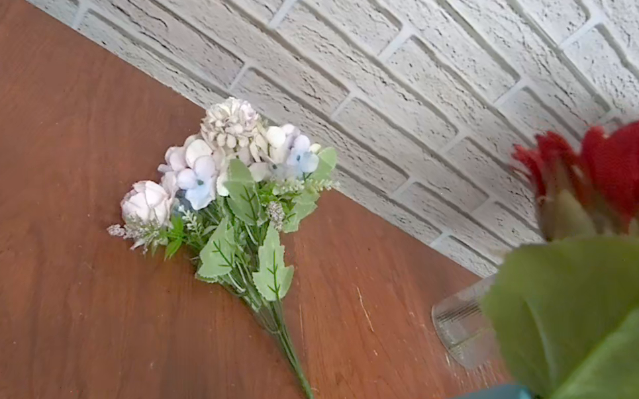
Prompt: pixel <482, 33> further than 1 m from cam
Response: no

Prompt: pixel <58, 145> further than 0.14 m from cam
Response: yes

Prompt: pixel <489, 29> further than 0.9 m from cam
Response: no

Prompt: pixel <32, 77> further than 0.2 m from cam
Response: yes

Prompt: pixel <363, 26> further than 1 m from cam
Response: no

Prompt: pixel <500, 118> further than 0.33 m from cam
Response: yes

